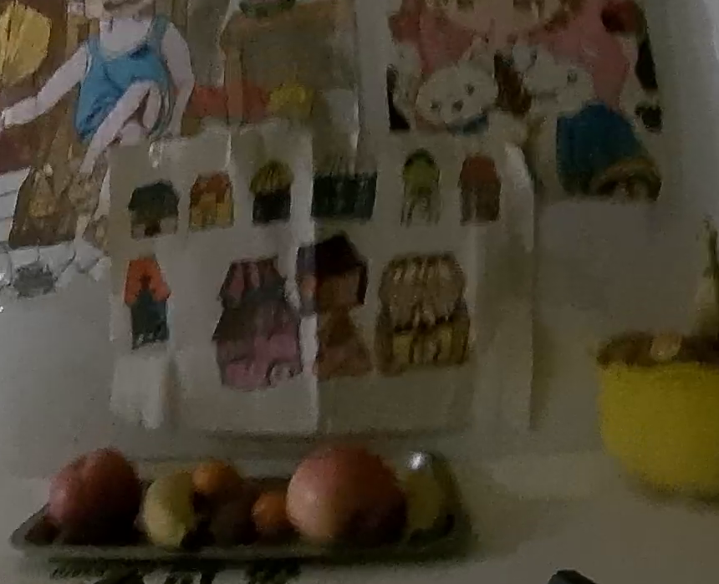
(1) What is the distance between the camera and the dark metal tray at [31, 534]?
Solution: The dark metal tray at [31, 534] sits about 36.2 centimetres away.
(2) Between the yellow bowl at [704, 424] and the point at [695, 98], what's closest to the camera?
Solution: The yellow bowl at [704, 424] is closest.
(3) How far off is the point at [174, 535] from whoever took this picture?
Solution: 33.0 centimetres, roughly.
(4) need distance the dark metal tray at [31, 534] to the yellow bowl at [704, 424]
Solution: Approximately 46.4 centimetres.
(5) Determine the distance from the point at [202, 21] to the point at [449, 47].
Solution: Looks like 22.7 centimetres.
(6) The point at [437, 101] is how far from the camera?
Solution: That's 54.0 centimetres.
